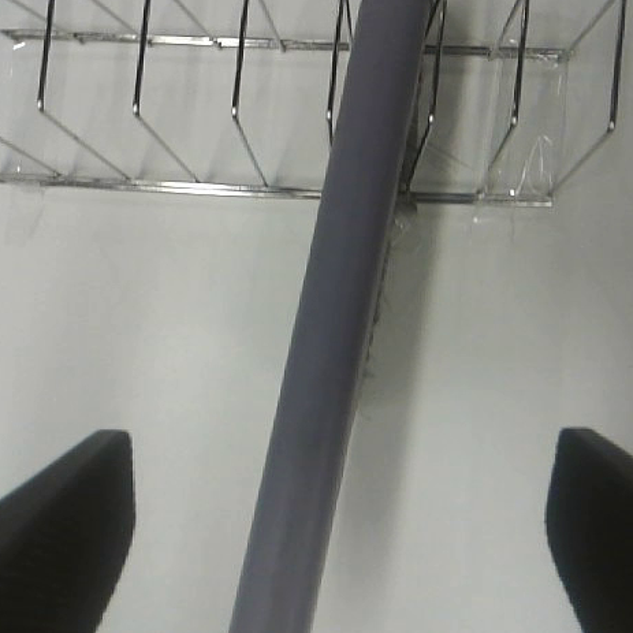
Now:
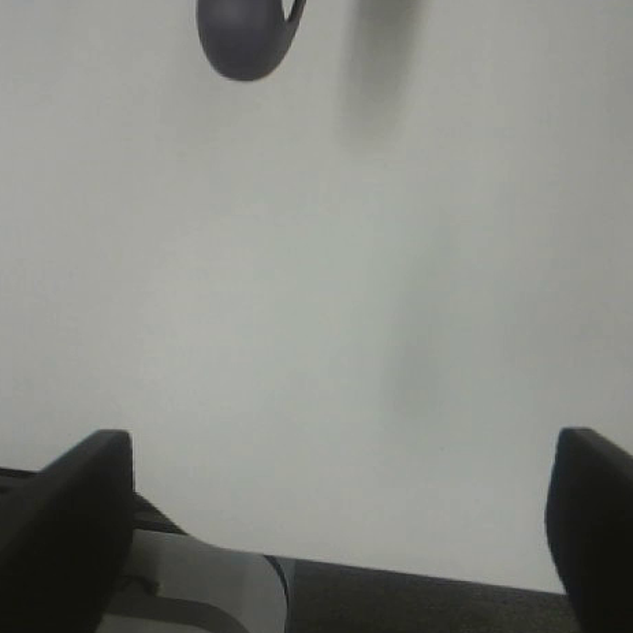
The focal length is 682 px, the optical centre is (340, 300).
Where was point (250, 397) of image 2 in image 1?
out of view
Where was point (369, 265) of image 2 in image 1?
out of view
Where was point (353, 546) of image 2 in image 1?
out of view
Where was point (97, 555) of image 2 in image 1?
on the gripper
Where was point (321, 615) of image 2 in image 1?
out of view
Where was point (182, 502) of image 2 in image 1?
out of view
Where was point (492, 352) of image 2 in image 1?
out of view
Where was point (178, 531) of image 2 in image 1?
out of view
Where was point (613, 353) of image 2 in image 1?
out of view
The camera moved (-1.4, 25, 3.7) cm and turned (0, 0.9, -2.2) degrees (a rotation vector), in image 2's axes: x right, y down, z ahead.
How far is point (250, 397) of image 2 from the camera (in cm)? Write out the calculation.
Same point in image 1: out of view, so can't triangulate
Estimated depth ≈ 31.7 cm
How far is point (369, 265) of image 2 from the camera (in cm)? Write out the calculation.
Same point in image 1: out of view, so can't triangulate
Estimated depth ≈ 31.8 cm
